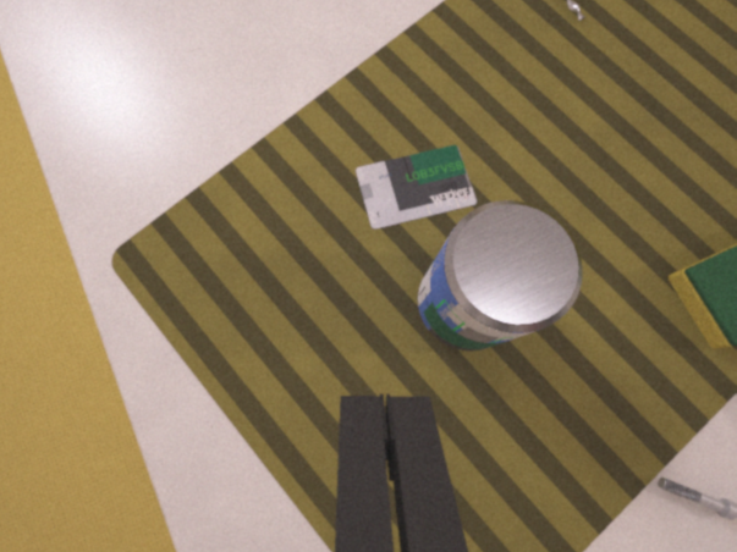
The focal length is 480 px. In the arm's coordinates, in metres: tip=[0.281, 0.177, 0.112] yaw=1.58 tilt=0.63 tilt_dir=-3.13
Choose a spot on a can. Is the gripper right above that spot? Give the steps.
Can: at (500, 276)
Spot straight below the gripper: (364, 403)
Gap right in the picture: about 0.069 m
Gap up in the picture: about 0.066 m
Picture right, in the arm's axes = (cos(yaw), sin(yaw)) = (cos(1.58), sin(1.58)) = (-0.009, 1.000)
Picture up, in the arm's axes = (-sin(yaw), cos(yaw)) = (-1.000, -0.009)
Move = gap right * picture right + gap up * picture up = 0.069 * (-0.009, 1.000) + 0.066 * (-1.000, -0.009) = (-0.067, 0.068) m
New position = tip + move = (0.281, 0.177) + (-0.067, 0.068) = (0.214, 0.245) m
Length of the move = sqrt((-0.067)^2 + 0.068^2) = 0.095 m
Lined up (within 0.02 m)? 0.095 >= 0.02, so no
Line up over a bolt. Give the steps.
Bolt: at (700, 498)
Spot straight below the gripper: (364, 403)
Gap right in the picture: about 0.224 m
Gap up in the picture: about -0.060 m
Picture right, in the arm's axes = (cos(yaw), sin(yaw)) = (cos(1.58), sin(1.58)) = (-0.009, 1.000)
Picture up, in the arm's axes = (-sin(yaw), cos(yaw)) = (-1.000, -0.009)
Move = gap right * picture right + gap up * picture up = 0.224 * (-0.009, 1.000) + (-0.060) * (-1.000, -0.009) = (0.058, 0.225) m
New position = tip + move = (0.281, 0.177) + (0.058, 0.225) = (0.339, 0.402) m
Length of the move = sqrt(0.058^2 + 0.225^2) = 0.232 m
Already lined up (within 0.02 m)? 0.232 >= 0.02, so no
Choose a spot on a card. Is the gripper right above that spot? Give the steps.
Card: at (414, 186)
Spot straight below the gripper: (364, 403)
Gap right in the picture: about 0.041 m
Gap up in the picture: about 0.169 m
Picture right, in the arm's axes = (cos(yaw), sin(yaw)) = (cos(1.58), sin(1.58)) = (-0.009, 1.000)
Picture up, in the arm's axes = (-sin(yaw), cos(yaw)) = (-1.000, -0.009)
Move = gap right * picture right + gap up * picture up = 0.041 * (-0.009, 1.000) + 0.169 * (-1.000, -0.009) = (-0.169, 0.039) m
New position = tip + move = (0.281, 0.177) + (-0.169, 0.039) = (0.112, 0.216) m
Length of the move = sqrt((-0.169)^2 + 0.039^2) = 0.173 m
Lined up (within 0.02 m)? 0.173 >= 0.02, so no
